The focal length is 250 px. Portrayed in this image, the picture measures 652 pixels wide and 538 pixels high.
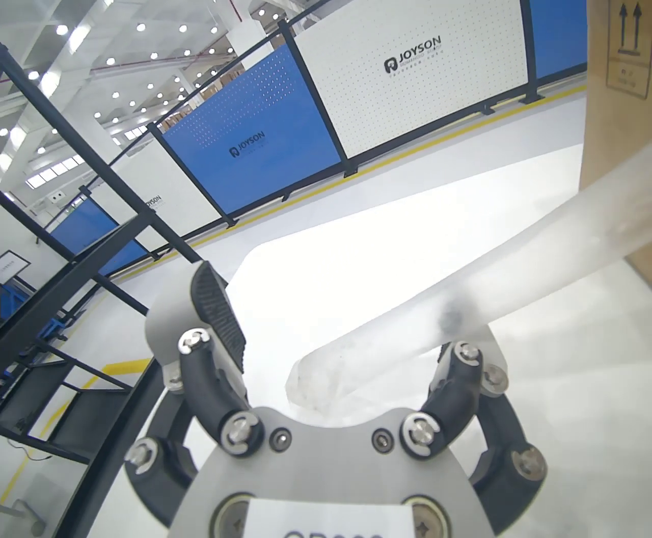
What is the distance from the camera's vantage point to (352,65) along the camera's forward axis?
1.687m

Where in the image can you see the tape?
[458,299]

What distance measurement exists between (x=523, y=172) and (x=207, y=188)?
2732mm

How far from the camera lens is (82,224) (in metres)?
2.327

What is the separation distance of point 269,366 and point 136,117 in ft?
22.487

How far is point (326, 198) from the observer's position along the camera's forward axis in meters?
2.070

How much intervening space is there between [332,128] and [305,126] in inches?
8.91

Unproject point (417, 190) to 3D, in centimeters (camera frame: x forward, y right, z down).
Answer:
(152.1, 53.7, -49.7)

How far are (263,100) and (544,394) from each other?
2355 millimetres

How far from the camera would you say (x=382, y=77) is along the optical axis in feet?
5.645

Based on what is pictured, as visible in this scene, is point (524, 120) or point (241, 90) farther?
point (241, 90)

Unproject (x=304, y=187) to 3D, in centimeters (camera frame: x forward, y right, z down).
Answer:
(247.7, -27.3, -83.5)

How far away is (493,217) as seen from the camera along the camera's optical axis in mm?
239

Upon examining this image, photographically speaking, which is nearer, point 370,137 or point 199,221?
point 370,137

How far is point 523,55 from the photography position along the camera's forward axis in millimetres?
1514

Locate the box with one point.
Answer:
[617,77]

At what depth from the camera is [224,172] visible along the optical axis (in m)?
2.323

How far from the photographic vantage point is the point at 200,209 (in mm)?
2513

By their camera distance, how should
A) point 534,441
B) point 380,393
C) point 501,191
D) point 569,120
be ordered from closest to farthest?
point 534,441
point 380,393
point 501,191
point 569,120
